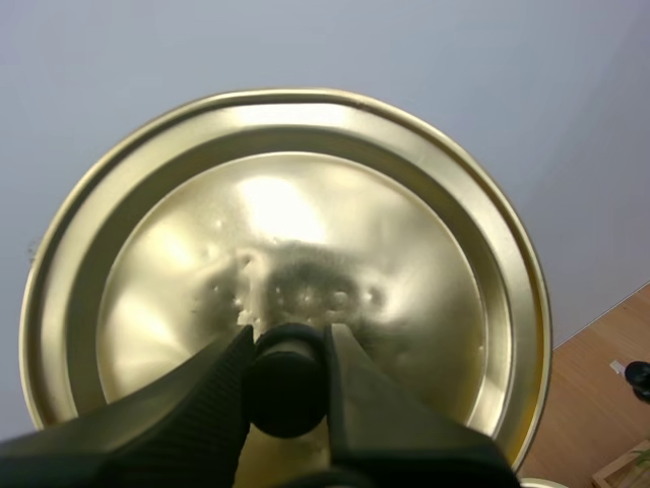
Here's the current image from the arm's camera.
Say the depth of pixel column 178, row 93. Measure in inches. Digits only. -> 10.0
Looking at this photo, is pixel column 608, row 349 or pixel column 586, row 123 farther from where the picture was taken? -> pixel column 608, row 349
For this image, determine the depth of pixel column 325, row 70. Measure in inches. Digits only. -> 10.8
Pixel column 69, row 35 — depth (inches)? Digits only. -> 8.8
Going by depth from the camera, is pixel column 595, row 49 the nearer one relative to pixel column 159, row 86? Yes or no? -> No.
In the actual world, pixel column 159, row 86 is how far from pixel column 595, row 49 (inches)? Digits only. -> 14.1
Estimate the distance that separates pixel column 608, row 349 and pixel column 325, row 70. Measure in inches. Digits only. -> 21.6
